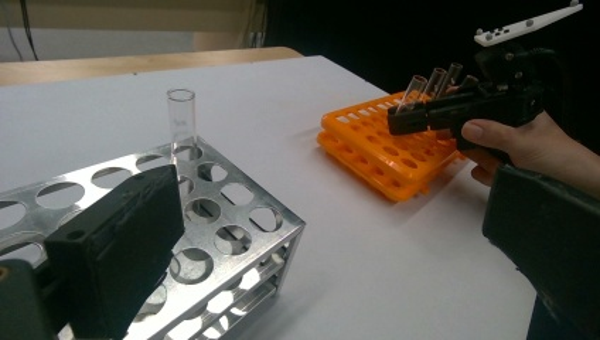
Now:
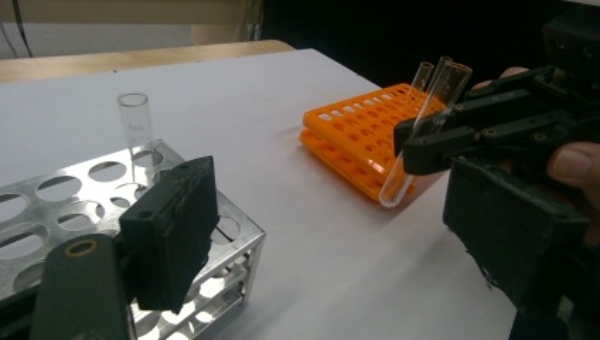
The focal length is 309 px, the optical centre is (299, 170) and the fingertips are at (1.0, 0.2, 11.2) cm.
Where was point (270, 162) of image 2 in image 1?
[290, 162]
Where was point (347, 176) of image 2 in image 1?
[365, 176]
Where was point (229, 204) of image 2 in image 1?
[268, 196]
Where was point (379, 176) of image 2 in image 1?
[398, 176]
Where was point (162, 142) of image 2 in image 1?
[198, 138]
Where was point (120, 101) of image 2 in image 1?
[170, 95]
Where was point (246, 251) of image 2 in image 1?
[283, 244]
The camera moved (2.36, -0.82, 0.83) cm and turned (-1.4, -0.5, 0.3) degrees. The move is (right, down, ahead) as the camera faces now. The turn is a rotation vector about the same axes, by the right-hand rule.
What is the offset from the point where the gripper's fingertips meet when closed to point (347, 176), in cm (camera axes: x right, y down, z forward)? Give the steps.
In image 1: (365, 176)
Lens distortion: small
With the camera's turn undone = (365, 176) rotated by (1.4, 0.5, -0.3) degrees = (368, 168)
Parallax in x = 368 - 347 = 21 px
Pixels from centre = 368 - 299 = 69 px
Depth = (focal length * move right - pixels from centre * move ahead) / parallax = (309 * 2.36 - 69 * 0.83) / 21 = (729.24 - 57.27) / 21 = 671.97 / 21 = 32.0 cm
Right of the camera = (x - centre x) * depth / focal length = (347 - 299) * 32.0 / 309 = 5.0 cm
Down from the camera = (y - centre y) * depth / focal length = (176 - 170) * 32.0 / 309 = 0.6 cm
From the fingertips = (right, down, depth) - fingertips = (5.0, 0.6, 32.0) - (1.0, 0.2, 11.2) = (4.0, 0.4, 20.8) cm
Between the fingers? no
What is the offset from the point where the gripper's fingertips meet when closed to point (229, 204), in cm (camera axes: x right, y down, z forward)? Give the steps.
In image 1: (268, 196)
Lens distortion: small
With the camera's turn undone = (268, 196) rotated by (1.4, 0.5, -0.3) degrees = (271, 189)
Parallax in x = 271 - 229 = 42 px
Pixels from centre = 271 - 299 = -28 px
Depth = (focal length * move right - pixels from centre * move ahead) / parallax = (309 * 2.36 - (-28) * 0.83) / 42 = (729.24 - (-23.24)) / 42 = 752.48 / 42 = 17.9 cm
Right of the camera = (x - centre x) * depth / focal length = (229 - 299) * 17.9 / 309 = -4.1 cm
Down from the camera = (y - centre y) * depth / focal length = (204 - 170) * 17.9 / 309 = 2.0 cm
From the fingertips = (right, down, depth) - fingertips = (-4.1, 2.0, 17.9) - (1.0, 0.2, 11.2) = (-5.1, 1.8, 6.7) cm
Between the fingers? no
